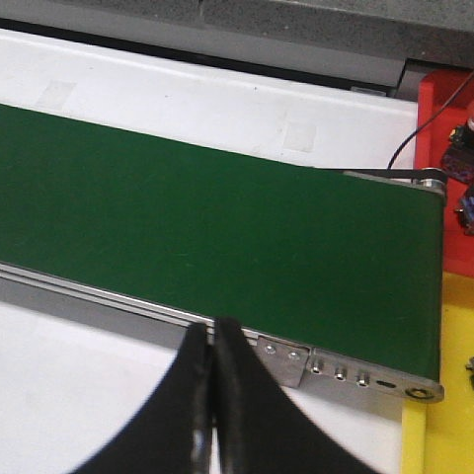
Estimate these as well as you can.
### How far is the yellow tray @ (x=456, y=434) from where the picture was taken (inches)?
13.2 in

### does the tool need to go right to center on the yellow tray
yes

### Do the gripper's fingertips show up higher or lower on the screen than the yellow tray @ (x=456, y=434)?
higher

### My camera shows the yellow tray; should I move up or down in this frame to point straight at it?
down

